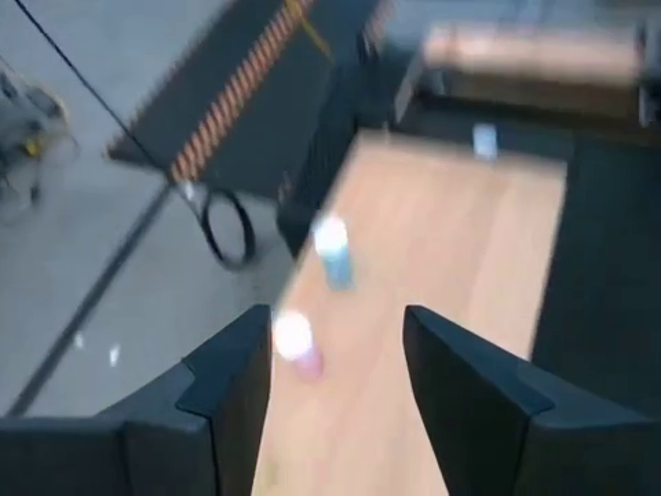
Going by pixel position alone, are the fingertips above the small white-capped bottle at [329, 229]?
no
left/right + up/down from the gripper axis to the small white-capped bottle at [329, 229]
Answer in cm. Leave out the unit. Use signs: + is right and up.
[1.1, -4.5]
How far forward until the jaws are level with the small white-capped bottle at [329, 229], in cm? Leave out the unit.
23.1
